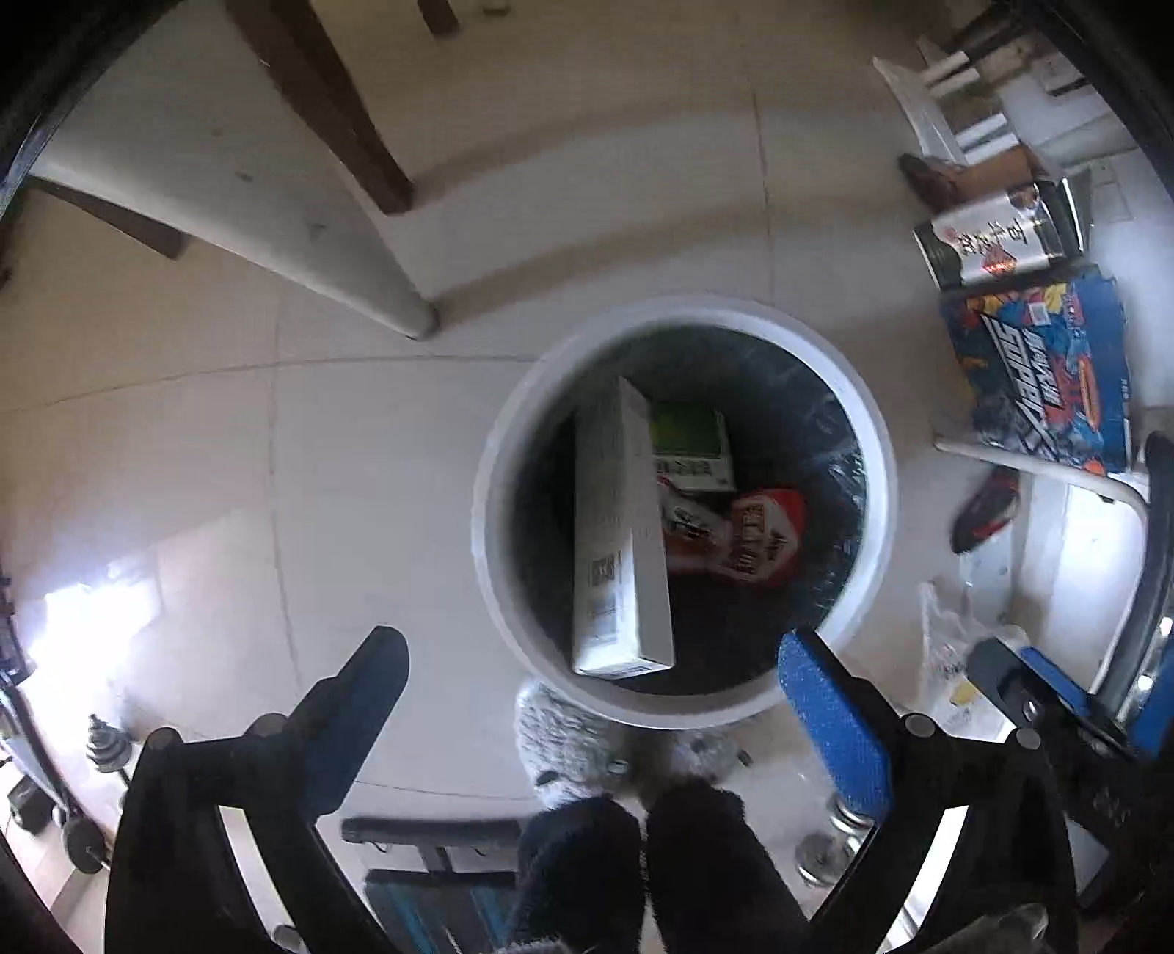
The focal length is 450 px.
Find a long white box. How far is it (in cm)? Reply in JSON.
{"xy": [624, 544], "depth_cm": 24.2}
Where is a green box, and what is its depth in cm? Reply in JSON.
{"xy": [690, 441], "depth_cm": 36.0}
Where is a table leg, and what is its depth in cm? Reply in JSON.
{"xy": [345, 243], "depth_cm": 19.7}
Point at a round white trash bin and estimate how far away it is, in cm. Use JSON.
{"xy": [507, 412], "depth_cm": 22.5}
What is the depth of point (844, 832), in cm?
57.6
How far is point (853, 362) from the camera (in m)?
0.513
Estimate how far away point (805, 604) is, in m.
0.283
